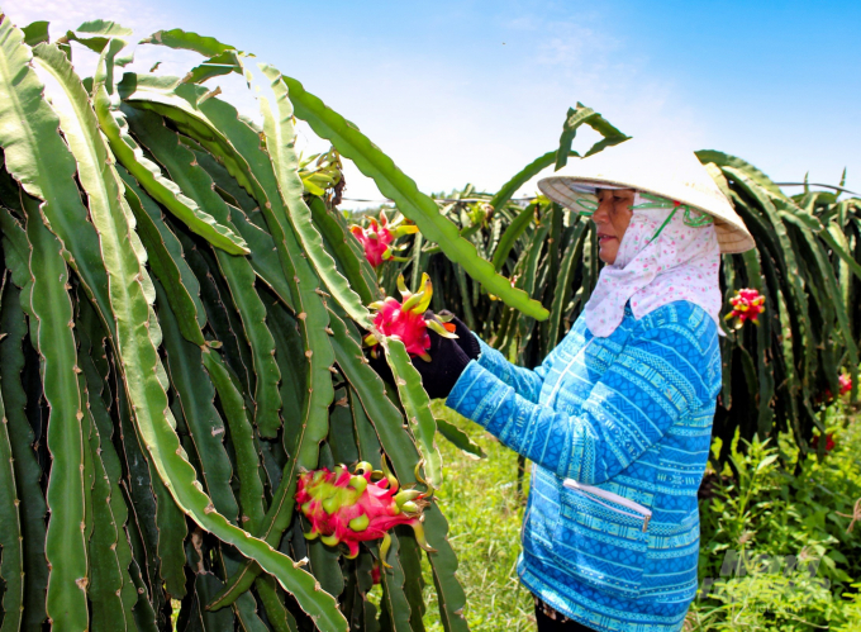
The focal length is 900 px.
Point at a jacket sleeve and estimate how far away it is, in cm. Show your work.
Pixel: (607, 408)
Endpoints: (488, 431), (718, 372)
Size in the image = √((718 - 488)² + (431 - 372)²) = 237 px
Actual size ≈ 41.7 cm
Depth = focal length × actual size / size in the image = 900 × 41.7 / 237 = 158.4 cm
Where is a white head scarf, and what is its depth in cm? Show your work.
Pixel: (657, 270)
Endpoints: (585, 314), (716, 233)
Size in the image = √((716 - 585)² + (314 - 233)²) = 154 px
Actual size ≈ 29.8 cm
Depth = focal length × actual size / size in the image = 900 × 29.8 / 154 = 174.2 cm
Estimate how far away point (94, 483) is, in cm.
98.3
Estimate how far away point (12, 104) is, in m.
0.967
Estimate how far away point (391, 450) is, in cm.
108.3
